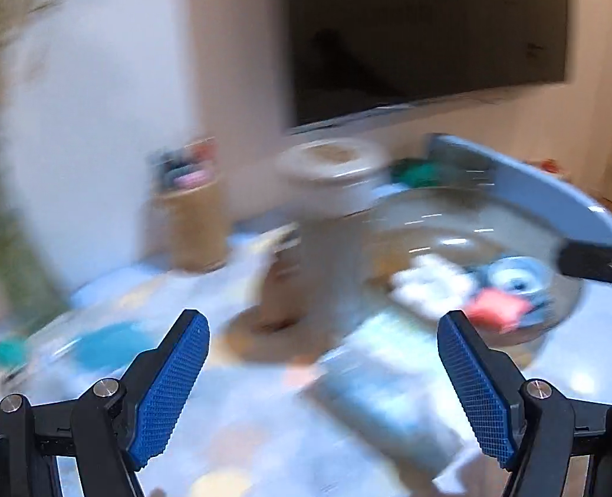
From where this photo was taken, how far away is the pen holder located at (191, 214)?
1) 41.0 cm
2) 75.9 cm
1

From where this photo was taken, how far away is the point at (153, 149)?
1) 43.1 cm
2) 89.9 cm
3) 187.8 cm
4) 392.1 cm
1

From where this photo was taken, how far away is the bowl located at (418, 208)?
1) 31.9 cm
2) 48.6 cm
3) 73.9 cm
2

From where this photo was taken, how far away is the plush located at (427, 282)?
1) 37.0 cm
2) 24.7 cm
1

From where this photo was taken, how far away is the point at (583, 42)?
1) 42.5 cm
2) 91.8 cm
2

